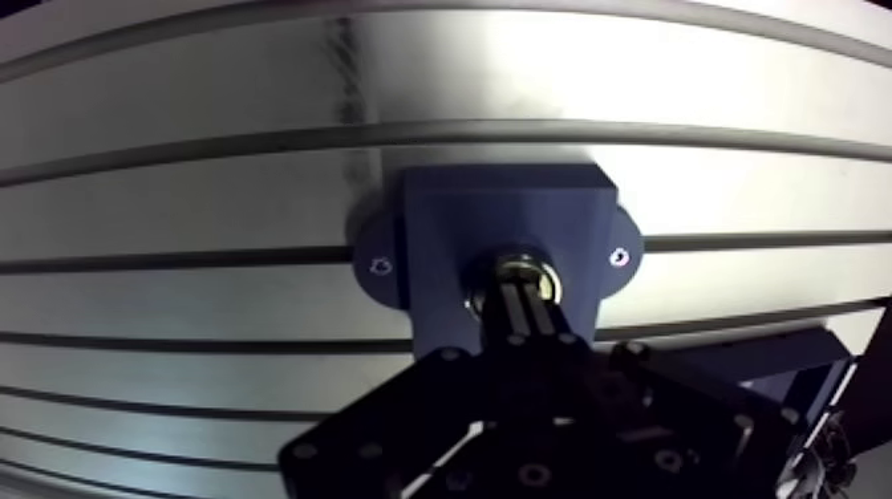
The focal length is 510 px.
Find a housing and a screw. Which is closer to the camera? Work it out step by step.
Housing: at (505, 213), depth ≈ 17.2 cm
Screw: at (380, 263), depth ≈ 19.9 cm
Depths: 17.2 < 19.9
Answer: housing
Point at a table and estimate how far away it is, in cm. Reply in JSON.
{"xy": [186, 173], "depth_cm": 18.7}
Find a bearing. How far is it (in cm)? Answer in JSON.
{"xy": [502, 266], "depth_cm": 17.5}
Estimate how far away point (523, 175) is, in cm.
17.8
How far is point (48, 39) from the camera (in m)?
0.15
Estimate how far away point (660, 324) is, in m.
0.23
